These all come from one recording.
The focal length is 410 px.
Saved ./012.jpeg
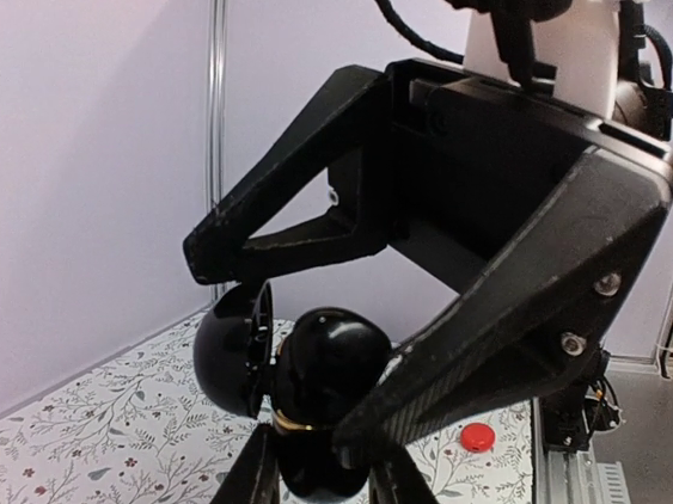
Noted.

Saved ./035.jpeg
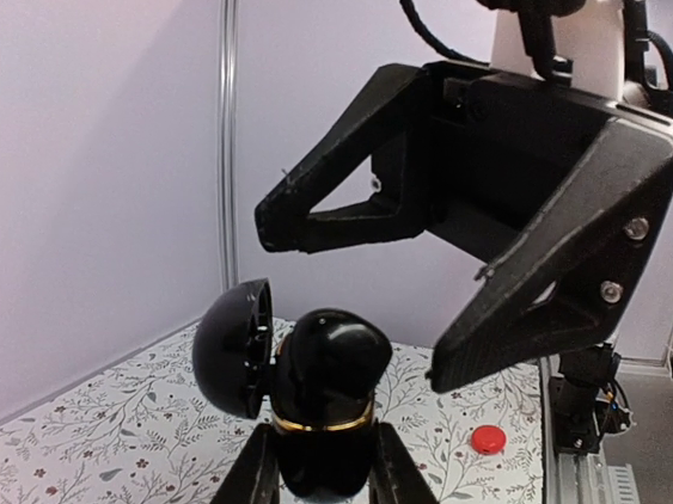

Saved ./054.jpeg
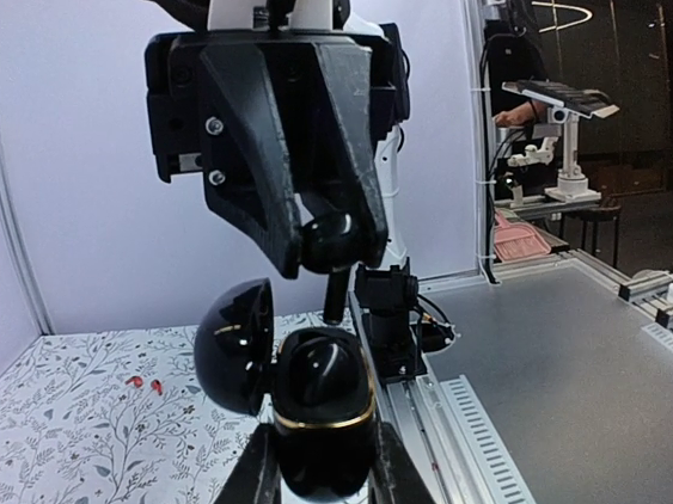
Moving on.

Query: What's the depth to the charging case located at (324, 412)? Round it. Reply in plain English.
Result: Around 3 inches.
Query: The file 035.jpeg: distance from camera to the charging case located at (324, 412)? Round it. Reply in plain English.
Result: Depth: 3 inches.
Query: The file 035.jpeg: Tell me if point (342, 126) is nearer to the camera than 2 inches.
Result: no
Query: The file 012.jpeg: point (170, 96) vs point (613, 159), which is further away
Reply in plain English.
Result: Point (170, 96) is the farther one.
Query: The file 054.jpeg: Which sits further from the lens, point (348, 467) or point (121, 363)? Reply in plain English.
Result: Point (121, 363) is deeper.
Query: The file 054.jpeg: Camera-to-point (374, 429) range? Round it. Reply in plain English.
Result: It's 3 inches away.
